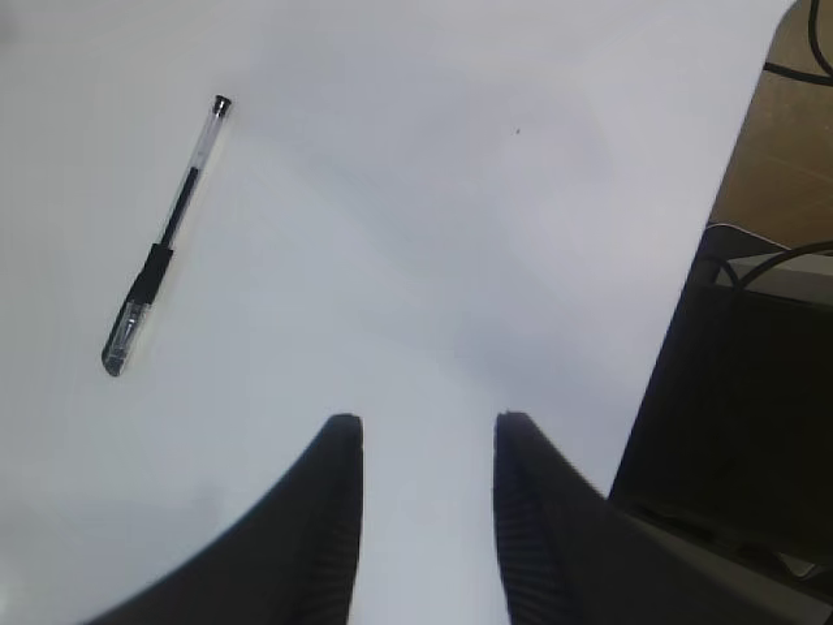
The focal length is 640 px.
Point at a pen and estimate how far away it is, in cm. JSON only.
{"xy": [146, 285], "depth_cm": 32.2}
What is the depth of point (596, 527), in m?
0.080
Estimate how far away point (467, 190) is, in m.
0.323
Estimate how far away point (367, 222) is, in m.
0.324
